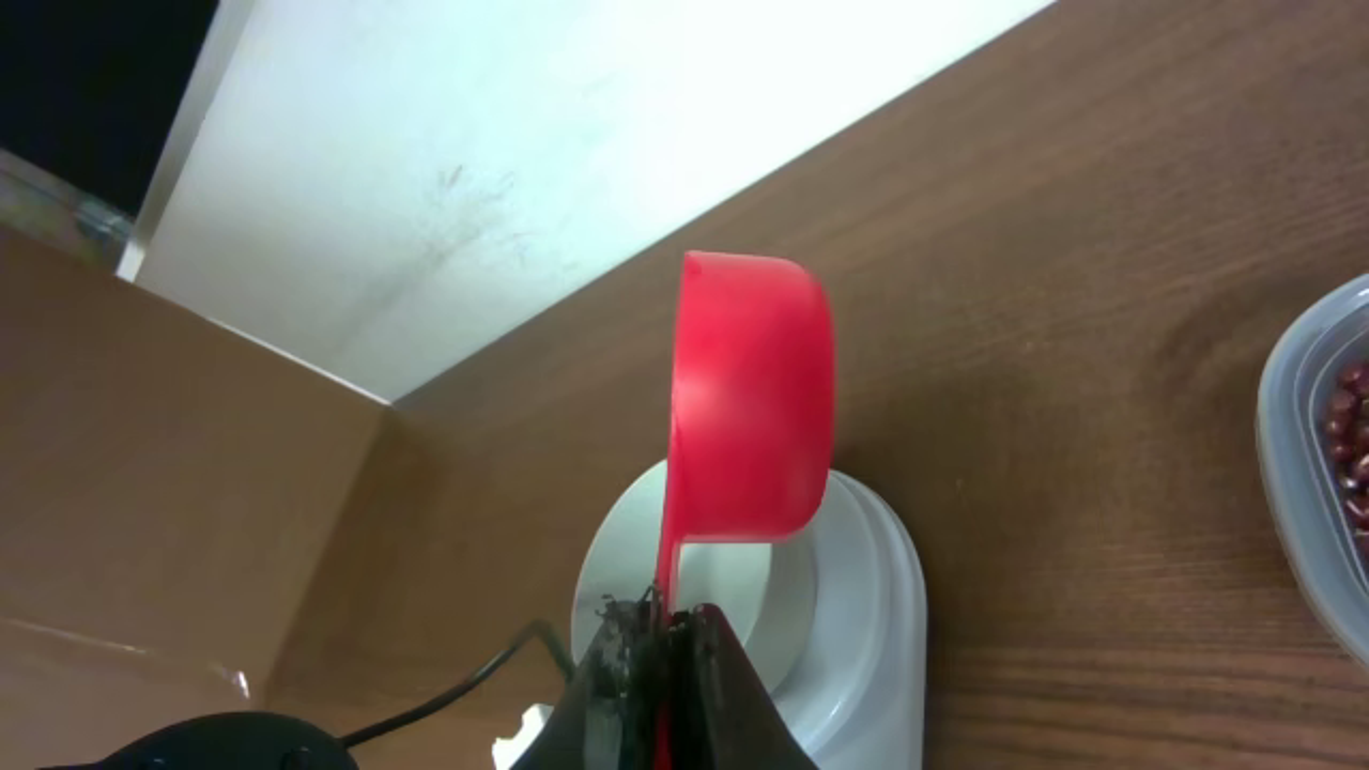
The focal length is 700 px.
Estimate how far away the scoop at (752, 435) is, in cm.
11.0
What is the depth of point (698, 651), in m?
0.08
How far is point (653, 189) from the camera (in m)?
0.62
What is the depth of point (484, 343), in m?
0.88
